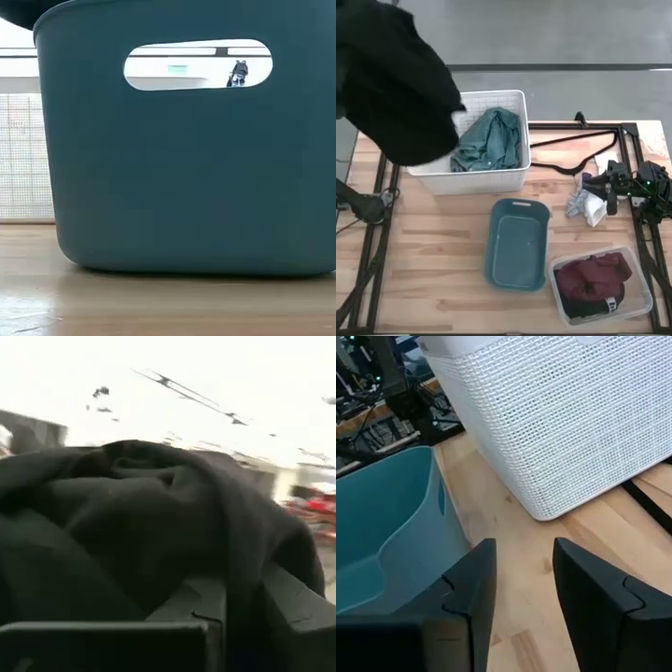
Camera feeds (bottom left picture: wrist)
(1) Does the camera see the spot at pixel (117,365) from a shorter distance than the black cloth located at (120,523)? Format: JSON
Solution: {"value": false}
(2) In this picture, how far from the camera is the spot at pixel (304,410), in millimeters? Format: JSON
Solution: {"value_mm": 3635}
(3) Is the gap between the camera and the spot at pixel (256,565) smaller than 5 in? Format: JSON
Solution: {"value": true}
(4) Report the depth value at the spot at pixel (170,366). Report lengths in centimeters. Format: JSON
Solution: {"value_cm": 372.6}
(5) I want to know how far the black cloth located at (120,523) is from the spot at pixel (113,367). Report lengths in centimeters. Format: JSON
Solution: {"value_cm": 400.5}
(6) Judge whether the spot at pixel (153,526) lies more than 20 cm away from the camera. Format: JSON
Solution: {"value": false}
